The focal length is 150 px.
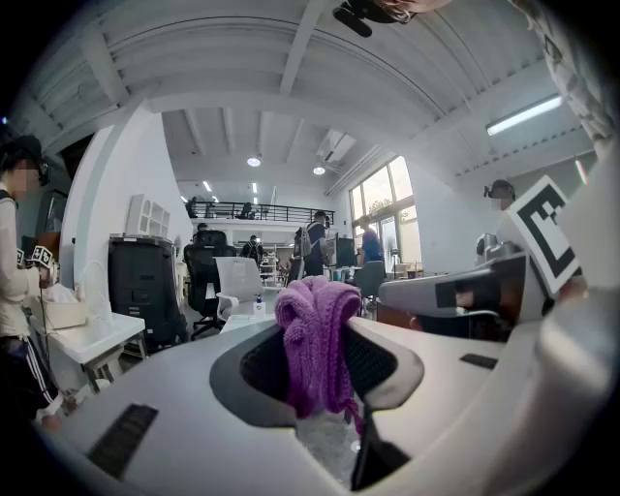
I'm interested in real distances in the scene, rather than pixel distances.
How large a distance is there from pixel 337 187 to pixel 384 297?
23.893ft

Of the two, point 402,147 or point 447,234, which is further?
point 447,234

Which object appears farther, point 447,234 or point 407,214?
point 407,214

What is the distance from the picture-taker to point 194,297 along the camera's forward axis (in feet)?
3.838

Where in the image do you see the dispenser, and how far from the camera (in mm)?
(259, 305), 824 mm

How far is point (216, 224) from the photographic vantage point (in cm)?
545.0

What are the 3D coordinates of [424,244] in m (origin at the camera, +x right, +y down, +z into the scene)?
(2.895, -0.057, 3.236)

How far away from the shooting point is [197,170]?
193.84 inches

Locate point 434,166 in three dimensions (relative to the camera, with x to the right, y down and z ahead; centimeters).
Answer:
(204.2, -135.2, 184.2)

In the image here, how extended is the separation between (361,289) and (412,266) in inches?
116.11

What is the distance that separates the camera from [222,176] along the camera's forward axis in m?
5.564

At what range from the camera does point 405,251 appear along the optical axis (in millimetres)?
4078

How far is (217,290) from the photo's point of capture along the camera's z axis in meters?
1.257

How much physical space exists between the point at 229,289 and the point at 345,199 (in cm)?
659.6

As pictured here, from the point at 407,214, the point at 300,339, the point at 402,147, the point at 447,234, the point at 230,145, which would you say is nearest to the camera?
the point at 300,339

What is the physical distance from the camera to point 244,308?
1.113 meters

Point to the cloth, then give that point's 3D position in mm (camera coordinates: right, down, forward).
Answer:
[315,334], at (2, 51, 77)

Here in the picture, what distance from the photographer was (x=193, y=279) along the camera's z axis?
46.76 inches

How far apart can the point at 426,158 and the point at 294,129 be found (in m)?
4.920
